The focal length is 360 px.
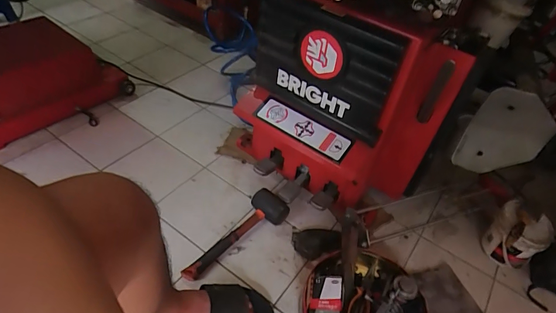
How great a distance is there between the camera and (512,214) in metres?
0.869

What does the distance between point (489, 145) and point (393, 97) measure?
31.1 cm

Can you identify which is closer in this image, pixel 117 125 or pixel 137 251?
pixel 137 251

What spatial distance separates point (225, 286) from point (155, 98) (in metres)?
0.722

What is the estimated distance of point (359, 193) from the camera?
3.048ft

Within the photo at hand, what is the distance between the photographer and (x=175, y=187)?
3.156 ft

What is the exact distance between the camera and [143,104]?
1.211m

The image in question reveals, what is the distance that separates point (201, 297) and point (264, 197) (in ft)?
1.000

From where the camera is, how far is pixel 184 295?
0.678 meters

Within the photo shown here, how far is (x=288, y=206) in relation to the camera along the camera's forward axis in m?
0.929

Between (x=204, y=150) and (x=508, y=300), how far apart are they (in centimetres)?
86.3

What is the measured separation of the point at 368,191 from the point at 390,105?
1.099 feet

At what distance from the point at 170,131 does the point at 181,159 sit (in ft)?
0.447

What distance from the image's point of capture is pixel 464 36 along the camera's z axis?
75.5cm

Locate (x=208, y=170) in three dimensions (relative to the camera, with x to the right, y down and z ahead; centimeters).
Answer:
(-19.6, 3.9, 102.4)

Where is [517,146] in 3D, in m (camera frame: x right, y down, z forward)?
(0.546, -0.023, 0.817)

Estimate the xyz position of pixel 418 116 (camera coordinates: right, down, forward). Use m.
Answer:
(0.320, -0.090, 0.821)

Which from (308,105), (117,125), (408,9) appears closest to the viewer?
(408,9)

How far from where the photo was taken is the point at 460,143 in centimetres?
86.9

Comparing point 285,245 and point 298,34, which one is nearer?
point 298,34

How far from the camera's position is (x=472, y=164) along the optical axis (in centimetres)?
88.2

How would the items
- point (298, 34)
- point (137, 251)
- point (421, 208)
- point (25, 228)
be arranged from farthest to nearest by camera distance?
point (421, 208)
point (298, 34)
point (137, 251)
point (25, 228)

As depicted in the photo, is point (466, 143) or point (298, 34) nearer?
point (298, 34)
